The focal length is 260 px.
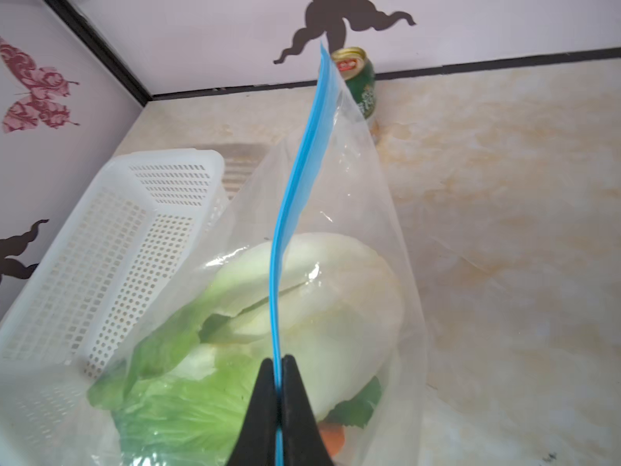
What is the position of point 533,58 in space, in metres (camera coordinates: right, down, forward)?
(0.297, -0.221, 0.383)

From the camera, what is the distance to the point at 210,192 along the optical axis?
0.959 ft

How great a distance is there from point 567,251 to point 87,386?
1.903 ft

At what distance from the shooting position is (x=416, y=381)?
0.839 ft

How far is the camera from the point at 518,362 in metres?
0.247

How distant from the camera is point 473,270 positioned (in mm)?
283

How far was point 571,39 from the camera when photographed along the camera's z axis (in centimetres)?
36.9

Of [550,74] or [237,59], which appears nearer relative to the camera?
[550,74]

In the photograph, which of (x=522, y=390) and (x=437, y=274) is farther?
(x=437, y=274)

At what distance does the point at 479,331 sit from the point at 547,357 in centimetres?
4.5

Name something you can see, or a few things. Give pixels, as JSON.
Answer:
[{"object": "zipper", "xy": [293, 202]}]

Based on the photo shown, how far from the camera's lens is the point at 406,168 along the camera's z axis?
1.149 feet

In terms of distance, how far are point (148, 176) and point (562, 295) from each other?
0.515 metres

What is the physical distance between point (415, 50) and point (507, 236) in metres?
0.308

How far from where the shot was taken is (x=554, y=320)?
252 mm

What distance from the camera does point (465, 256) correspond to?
29.0 cm

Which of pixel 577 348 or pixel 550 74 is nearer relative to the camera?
pixel 577 348

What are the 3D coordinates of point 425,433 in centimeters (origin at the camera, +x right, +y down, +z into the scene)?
(9.5, 15.8, 24.2)
